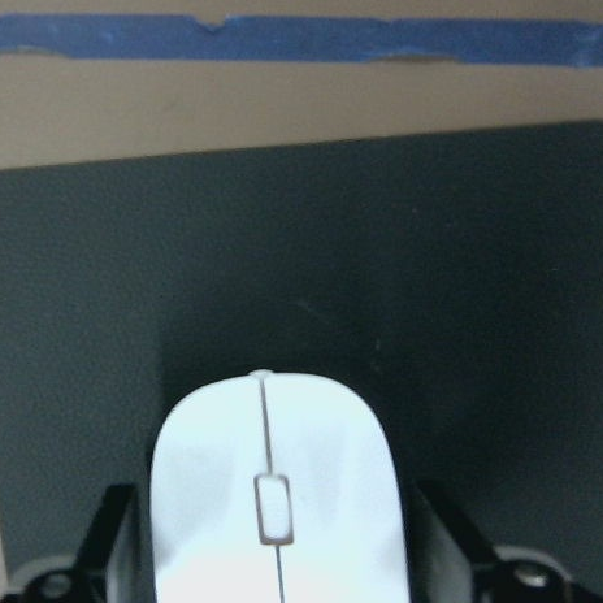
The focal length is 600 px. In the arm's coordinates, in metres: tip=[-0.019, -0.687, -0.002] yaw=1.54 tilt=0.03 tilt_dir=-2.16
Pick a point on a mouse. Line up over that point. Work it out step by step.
Mouse: pixel (274, 499)
Going straight down, the gripper lands at: (271, 508)
Error right in the picture ≈ 0.000 m
Error up in the picture ≈ 0.013 m
Picture right, in the arm's axes = (cos(yaw), sin(yaw)) = (cos(1.54), sin(1.54)) = (0.031, 1.000)
Picture up, in the arm's axes = (-sin(yaw), cos(yaw)) = (-1.000, 0.031)
Move = error right * picture right + error up * picture up = 0.000 * (0.031, 1.000) + 0.013 * (-1.000, 0.031) = (-0.013, 0.000) m
New position = tip + move = (-0.019, -0.687) + (-0.013, 0.000) = (-0.032, -0.687) m
Distance to move = sqrt((-0.013)^2 + 0.000^2) = 0.013 m
Lined up to begin with (within 0.02 m)? 0.013 < 0.02, so yes
